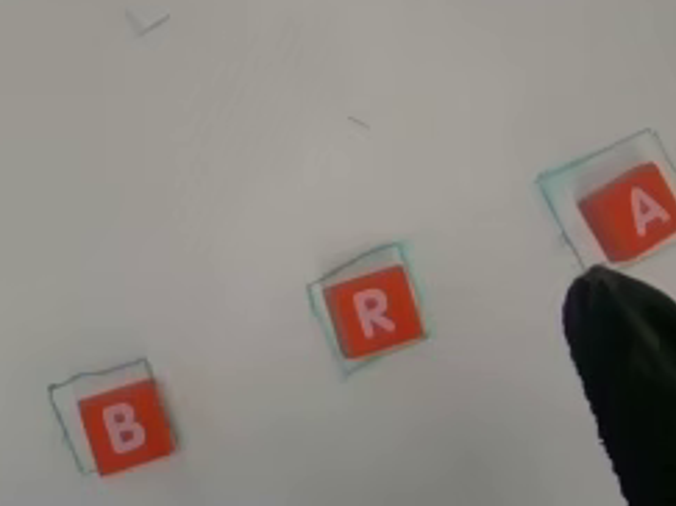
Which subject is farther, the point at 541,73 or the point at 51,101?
the point at 541,73

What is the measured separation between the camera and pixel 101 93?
1.131ft

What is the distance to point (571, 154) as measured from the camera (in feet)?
1.309

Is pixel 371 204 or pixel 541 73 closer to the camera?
pixel 371 204

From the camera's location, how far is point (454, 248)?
14.97 inches

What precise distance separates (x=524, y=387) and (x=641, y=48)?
0.493 feet

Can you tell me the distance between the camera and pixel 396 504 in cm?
36.3

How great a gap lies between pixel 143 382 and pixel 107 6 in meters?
0.147

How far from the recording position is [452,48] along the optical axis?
1.273 feet

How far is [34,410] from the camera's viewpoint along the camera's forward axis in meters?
0.325

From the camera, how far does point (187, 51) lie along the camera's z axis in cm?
35.6

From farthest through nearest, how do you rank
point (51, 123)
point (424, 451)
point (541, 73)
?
point (541, 73), point (424, 451), point (51, 123)

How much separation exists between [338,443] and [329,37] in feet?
0.531

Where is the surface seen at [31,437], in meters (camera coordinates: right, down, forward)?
(-0.116, 0.070, 0.324)

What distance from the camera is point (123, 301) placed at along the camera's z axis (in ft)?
1.114

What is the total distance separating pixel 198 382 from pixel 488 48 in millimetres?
180

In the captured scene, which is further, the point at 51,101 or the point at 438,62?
the point at 438,62

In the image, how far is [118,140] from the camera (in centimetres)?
34.5

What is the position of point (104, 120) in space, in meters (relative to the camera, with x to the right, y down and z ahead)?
(-0.091, -0.052, 0.344)

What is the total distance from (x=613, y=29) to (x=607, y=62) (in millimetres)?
14

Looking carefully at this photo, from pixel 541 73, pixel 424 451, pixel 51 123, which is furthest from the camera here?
pixel 541 73

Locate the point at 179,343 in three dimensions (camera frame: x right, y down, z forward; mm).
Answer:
(-62, 35, 344)

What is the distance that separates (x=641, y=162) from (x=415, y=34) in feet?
0.357
